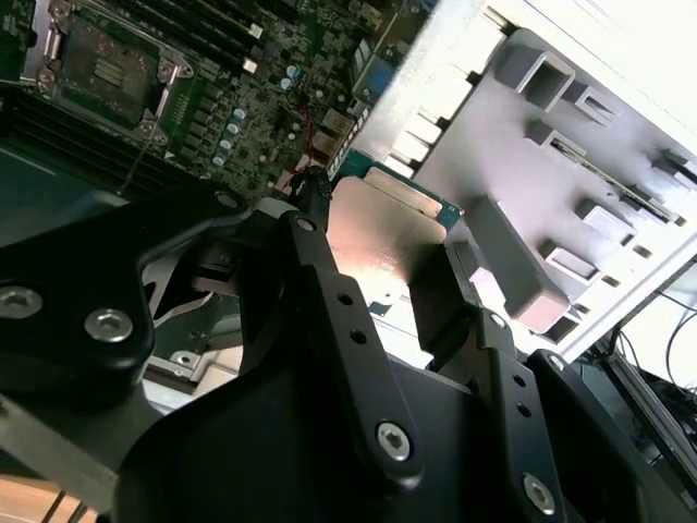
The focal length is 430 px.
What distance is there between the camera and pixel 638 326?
4.587ft

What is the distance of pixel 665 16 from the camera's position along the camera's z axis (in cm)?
30.6

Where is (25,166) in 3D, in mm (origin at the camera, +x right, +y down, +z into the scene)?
(-243, -70, 322)

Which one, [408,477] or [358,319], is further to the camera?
[358,319]

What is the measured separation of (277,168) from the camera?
0.339m

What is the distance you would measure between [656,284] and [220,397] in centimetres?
49.3

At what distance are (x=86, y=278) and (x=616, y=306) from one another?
0.498 meters

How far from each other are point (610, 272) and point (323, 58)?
34.0 centimetres

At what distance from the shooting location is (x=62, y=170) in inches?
13.26

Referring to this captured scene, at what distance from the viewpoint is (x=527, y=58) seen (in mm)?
291

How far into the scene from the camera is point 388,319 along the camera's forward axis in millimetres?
448

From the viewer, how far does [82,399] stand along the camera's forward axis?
63mm

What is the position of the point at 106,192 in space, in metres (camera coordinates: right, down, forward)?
(-0.196, -0.053, 0.348)

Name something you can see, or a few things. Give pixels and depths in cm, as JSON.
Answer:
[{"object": "cpu", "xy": [377, 229], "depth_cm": 15.1}]

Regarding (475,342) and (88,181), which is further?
(88,181)

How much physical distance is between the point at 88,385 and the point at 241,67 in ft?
0.935

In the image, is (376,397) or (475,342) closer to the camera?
(376,397)

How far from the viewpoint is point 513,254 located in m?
0.300
